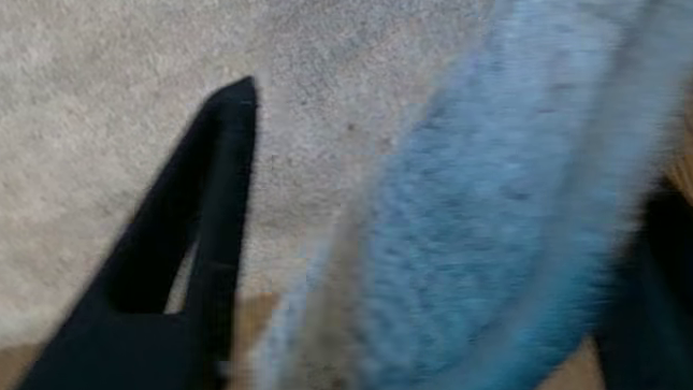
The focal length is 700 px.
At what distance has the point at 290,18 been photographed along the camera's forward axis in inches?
12.99

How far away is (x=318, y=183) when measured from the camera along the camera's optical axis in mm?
407

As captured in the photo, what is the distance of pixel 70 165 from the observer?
0.44 m

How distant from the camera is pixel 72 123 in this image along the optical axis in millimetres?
409

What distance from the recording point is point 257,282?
0.49 metres

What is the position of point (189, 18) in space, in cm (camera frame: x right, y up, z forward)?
(-7.9, 8.8, 34.1)

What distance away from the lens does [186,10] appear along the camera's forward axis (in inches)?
13.30

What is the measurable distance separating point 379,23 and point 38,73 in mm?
201

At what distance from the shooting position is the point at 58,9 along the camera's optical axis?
35.2cm

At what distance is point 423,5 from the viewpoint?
0.31 m

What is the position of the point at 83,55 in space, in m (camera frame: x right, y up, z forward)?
(-0.144, 0.076, 0.371)

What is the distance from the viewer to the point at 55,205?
0.47m

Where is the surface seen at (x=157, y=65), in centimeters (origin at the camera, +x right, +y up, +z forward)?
(-10.2, 7.0, 36.6)

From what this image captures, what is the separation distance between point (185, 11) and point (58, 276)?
0.29m
